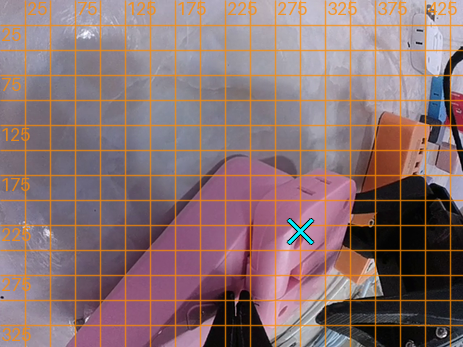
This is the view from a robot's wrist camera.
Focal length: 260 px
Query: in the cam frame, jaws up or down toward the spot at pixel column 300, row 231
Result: Up
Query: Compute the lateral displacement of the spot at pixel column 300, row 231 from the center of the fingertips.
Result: Right 21 millimetres
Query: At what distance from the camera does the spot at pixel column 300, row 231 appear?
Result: Approximately 81 millimetres
